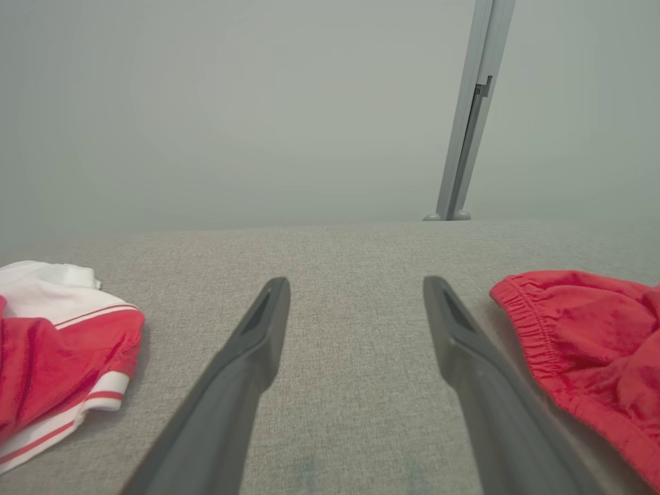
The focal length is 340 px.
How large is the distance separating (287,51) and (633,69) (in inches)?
25.28

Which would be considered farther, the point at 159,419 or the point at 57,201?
the point at 57,201

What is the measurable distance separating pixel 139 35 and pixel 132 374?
20.45 inches

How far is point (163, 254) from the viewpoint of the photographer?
33.0 centimetres

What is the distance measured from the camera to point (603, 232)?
1.237 ft

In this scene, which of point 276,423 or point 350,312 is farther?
point 350,312

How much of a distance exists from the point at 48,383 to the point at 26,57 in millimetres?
560

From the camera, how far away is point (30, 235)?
0.65 m

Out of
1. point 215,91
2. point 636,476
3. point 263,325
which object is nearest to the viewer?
point 263,325

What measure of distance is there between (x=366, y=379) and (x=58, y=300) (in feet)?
0.72

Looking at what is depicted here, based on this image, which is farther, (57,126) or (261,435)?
(57,126)

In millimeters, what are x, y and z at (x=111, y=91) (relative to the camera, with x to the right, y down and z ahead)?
(-330, -237, 545)

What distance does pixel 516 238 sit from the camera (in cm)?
35.1

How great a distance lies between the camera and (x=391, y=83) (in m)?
0.57

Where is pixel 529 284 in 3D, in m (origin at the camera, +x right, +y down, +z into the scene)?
(0.138, 0.025, 0.219)

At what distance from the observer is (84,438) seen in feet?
0.56

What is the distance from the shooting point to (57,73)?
20.69 inches

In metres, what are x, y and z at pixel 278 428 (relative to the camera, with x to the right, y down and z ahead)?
(-0.026, 0.093, 0.171)

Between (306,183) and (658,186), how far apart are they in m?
0.82

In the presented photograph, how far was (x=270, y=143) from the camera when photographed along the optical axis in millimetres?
605

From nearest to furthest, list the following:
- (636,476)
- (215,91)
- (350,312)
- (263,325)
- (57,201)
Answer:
(263,325), (636,476), (350,312), (215,91), (57,201)

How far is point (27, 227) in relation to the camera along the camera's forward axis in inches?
25.21
